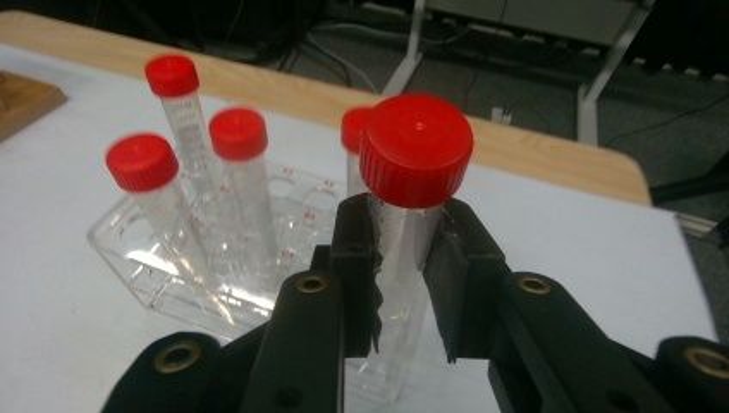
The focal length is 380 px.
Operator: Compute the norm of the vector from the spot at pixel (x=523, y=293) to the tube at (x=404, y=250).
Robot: 2.6 centimetres or so.
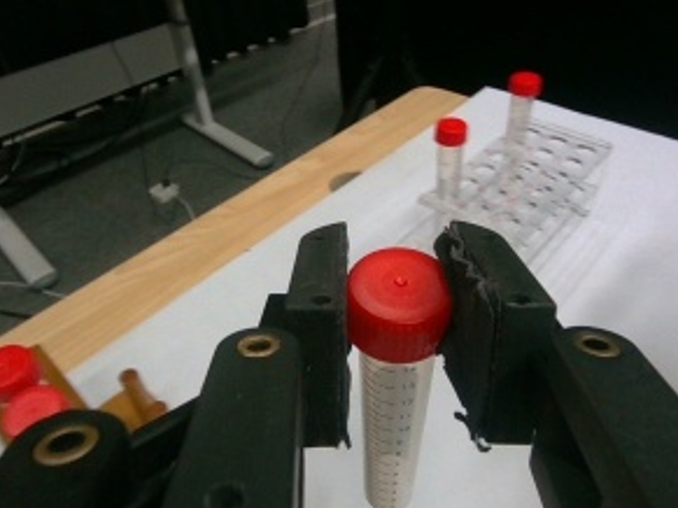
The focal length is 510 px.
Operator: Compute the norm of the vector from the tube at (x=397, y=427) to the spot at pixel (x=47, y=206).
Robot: 176.7 centimetres or so.
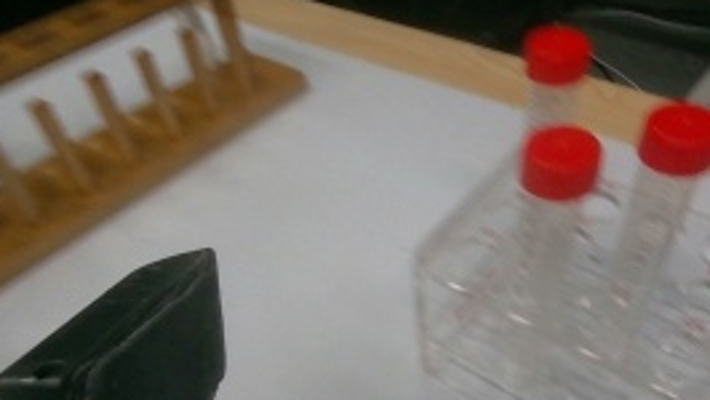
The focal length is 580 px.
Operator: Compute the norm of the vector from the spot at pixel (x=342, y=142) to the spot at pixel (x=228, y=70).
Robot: 10.9 centimetres or so.
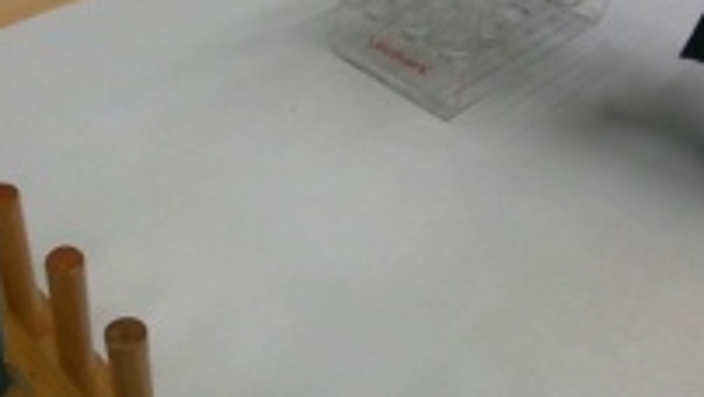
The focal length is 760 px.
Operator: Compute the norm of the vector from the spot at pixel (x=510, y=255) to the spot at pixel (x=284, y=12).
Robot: 20.4 centimetres or so.
